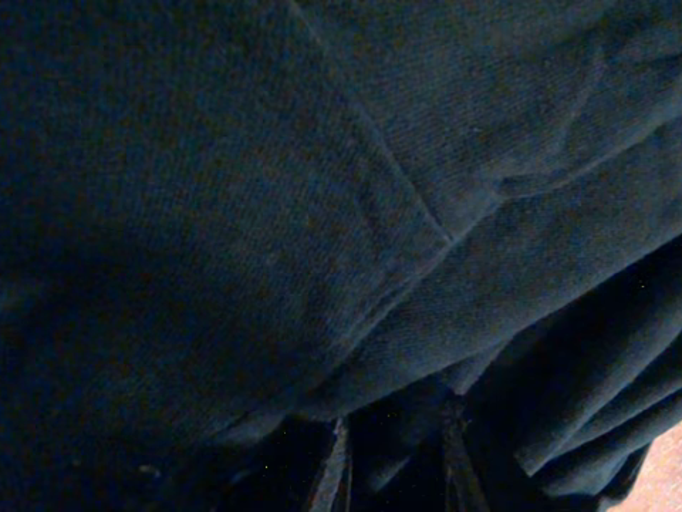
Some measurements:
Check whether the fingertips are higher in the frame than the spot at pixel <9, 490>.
Yes.

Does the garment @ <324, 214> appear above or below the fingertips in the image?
Above.

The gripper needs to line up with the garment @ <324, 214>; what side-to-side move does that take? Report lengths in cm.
Left: 1.0 centimeters.

